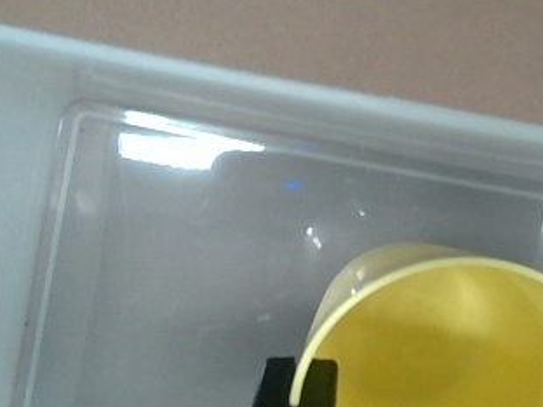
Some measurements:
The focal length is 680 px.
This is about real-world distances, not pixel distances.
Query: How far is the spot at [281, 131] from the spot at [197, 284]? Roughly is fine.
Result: Close to 0.07 metres.
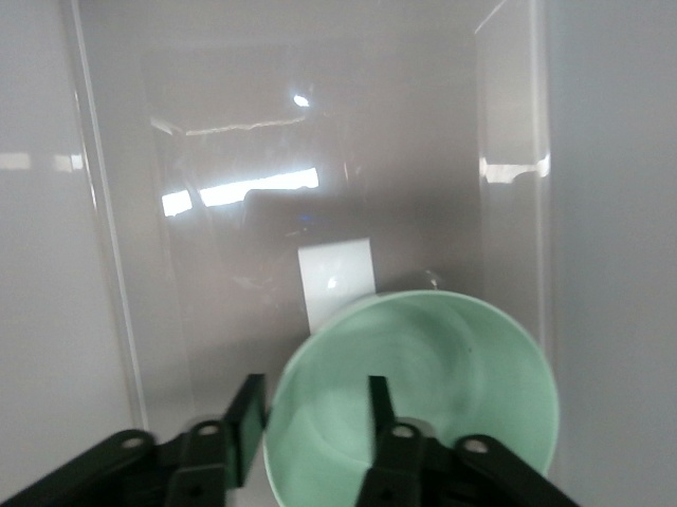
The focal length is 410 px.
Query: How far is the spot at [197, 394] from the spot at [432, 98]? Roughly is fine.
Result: Close to 0.19 metres.
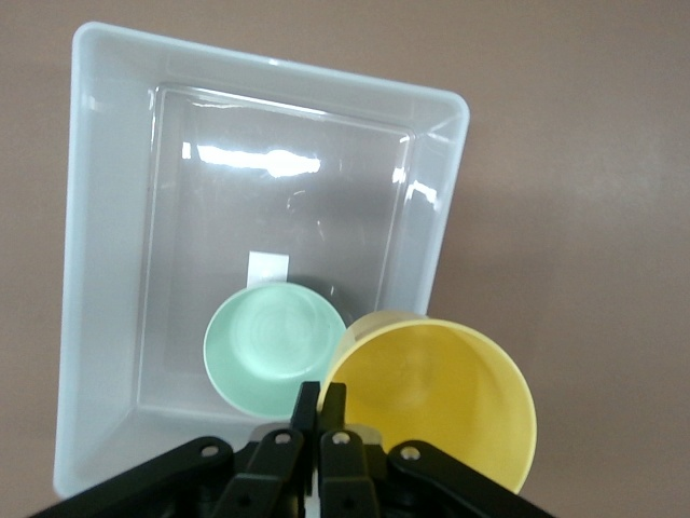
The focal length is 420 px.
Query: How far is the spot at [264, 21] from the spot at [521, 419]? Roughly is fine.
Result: Close to 0.34 metres.
